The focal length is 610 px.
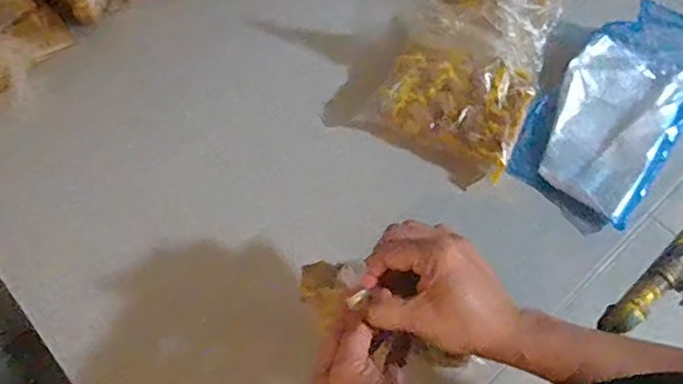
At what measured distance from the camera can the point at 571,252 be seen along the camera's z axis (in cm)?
58.1

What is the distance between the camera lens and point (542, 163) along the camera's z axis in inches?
23.42

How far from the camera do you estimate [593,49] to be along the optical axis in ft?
2.047

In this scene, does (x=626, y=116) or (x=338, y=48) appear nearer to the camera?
(x=626, y=116)

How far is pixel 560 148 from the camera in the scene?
1.959 ft

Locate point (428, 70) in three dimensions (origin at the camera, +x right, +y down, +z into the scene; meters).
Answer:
(0.091, -0.126, 0.627)

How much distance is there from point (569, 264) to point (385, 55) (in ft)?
0.955

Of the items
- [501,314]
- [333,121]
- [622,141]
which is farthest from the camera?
[333,121]

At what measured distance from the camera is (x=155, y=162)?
73.4cm

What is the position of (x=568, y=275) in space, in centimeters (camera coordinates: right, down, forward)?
(23.0, 8.5, 59.3)

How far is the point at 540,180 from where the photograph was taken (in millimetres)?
586

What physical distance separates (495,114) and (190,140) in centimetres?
35.7

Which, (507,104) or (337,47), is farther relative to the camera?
(337,47)

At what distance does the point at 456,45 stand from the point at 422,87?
5.8 cm

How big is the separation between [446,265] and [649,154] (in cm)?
29.8

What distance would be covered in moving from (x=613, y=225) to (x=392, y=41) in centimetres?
29.9

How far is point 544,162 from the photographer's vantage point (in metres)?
0.596

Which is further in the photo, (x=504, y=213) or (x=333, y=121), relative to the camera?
(x=333, y=121)

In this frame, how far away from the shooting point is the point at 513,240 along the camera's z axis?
61.0cm

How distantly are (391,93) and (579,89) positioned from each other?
199mm

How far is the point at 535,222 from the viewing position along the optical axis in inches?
23.32

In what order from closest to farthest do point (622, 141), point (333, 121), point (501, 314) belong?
point (501, 314)
point (622, 141)
point (333, 121)

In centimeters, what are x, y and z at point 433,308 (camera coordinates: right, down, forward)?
(6.3, 7.9, 40.8)
